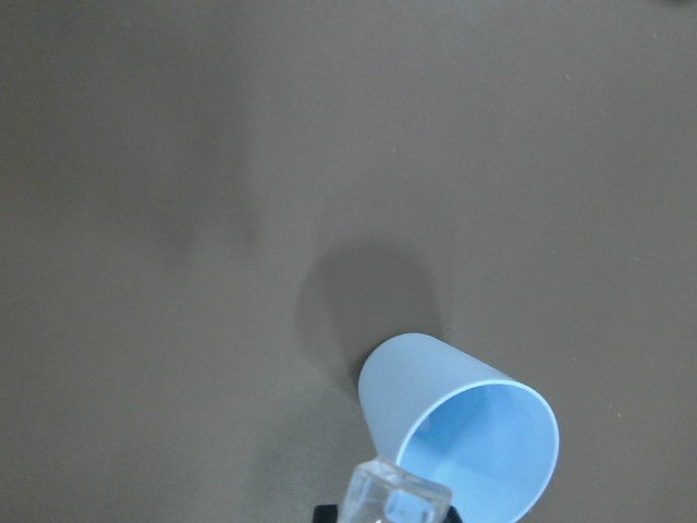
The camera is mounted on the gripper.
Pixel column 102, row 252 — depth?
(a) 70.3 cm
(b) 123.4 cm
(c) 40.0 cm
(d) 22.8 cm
d

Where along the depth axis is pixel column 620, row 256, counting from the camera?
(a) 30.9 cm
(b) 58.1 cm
a

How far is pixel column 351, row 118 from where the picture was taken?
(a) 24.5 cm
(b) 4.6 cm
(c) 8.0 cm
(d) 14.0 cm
a

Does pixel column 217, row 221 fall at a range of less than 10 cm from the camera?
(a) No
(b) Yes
a

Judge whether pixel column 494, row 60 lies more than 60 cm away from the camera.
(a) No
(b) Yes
a

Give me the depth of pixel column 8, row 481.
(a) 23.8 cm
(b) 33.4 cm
a

